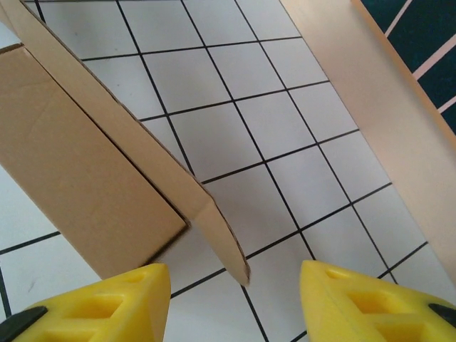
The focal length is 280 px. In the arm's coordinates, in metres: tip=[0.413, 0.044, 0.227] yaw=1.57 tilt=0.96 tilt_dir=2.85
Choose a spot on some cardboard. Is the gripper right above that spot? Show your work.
Cardboard: pixel (110, 187)
Spot straight below the gripper: (150, 296)
Gap right in the picture ≈ -0.046 m
Gap up in the picture ≈ 0.051 m
Picture right, in the arm's axes = (cos(yaw), sin(yaw)) = (cos(1.57), sin(1.57)) = (0.001, 1.000)
Picture up, in the arm's axes = (-sin(yaw), cos(yaw)) = (-1.000, 0.001)
Move = gap right · picture right + gap up · picture up = -0.046 · (0.001, 1.000) + 0.051 · (-1.000, 0.001) = (-0.051, -0.046) m
Target = tip + move = (0.413, 0.044) + (-0.051, -0.046) = (0.362, -0.002) m
Length of the move = √((-0.051)² + (-0.046)²) = 0.069 m
Lined up (within 0.02 m)? 0.069 ≥ 0.02, so no
